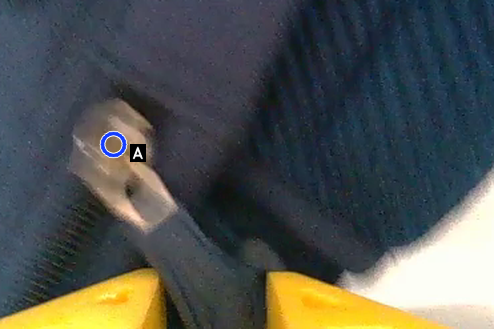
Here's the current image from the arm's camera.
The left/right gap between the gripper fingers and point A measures 2 cm left.
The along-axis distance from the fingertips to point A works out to 1 cm.
